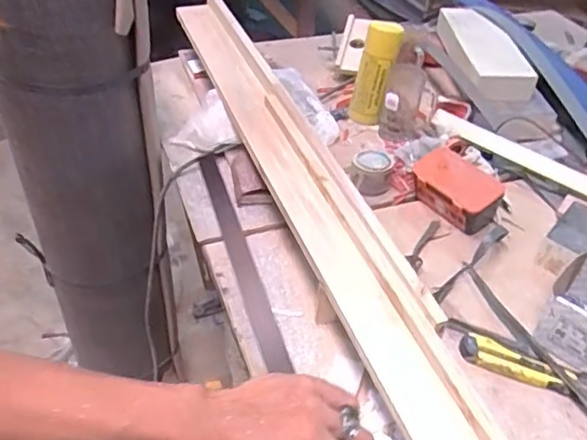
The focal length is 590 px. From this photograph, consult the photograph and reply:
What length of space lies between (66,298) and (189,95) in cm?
49.8

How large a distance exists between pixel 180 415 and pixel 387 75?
824 mm

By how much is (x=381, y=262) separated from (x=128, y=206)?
1.682 feet

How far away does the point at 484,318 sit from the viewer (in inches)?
33.35

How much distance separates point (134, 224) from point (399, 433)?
0.627 metres

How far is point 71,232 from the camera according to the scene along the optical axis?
1085 millimetres

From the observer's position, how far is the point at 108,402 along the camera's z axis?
0.409 meters

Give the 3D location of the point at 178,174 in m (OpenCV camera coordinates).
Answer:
(-0.207, -0.082, 1.060)

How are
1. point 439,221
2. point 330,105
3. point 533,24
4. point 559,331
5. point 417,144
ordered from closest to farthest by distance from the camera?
point 559,331 < point 439,221 < point 417,144 < point 330,105 < point 533,24

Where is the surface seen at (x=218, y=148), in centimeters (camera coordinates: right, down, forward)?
(-13.7, -13.0, 106.7)

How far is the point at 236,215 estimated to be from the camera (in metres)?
0.987

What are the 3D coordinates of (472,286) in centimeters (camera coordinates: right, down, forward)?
(26.9, 10.0, 88.3)

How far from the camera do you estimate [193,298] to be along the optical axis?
1.832 m

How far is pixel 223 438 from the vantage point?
410 millimetres

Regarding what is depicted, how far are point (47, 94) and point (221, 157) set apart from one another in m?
0.310

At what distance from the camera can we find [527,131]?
3.662 feet

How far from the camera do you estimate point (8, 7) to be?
30.45 inches

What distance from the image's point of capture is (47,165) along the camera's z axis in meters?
0.961

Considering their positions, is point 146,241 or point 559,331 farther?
point 146,241

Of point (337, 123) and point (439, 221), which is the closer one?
point (439, 221)

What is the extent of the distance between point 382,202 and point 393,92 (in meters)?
0.214

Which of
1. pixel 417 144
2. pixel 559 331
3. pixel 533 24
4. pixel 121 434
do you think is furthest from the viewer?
pixel 533 24

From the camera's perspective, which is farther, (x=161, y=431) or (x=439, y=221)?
(x=439, y=221)
